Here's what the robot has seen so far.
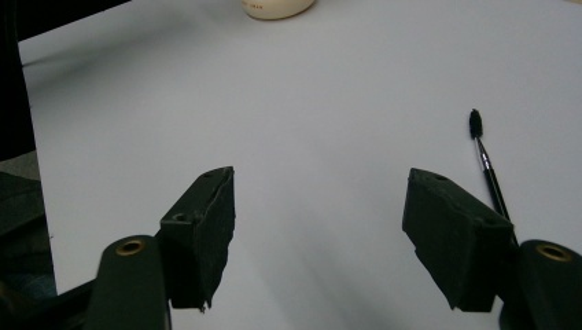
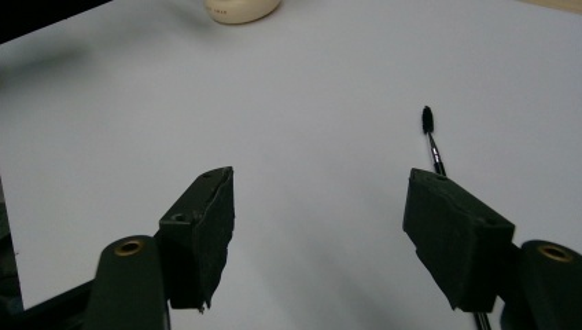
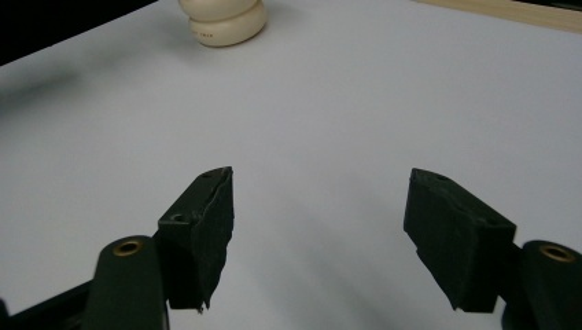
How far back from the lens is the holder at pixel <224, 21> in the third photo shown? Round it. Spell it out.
Thirty-five centimetres
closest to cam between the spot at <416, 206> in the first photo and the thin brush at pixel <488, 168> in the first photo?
The spot at <416, 206> in the first photo
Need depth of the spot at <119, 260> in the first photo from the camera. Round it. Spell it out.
Six centimetres
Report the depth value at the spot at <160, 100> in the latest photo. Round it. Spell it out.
Thirty-three centimetres
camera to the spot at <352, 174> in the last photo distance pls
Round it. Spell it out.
Twenty-two centimetres
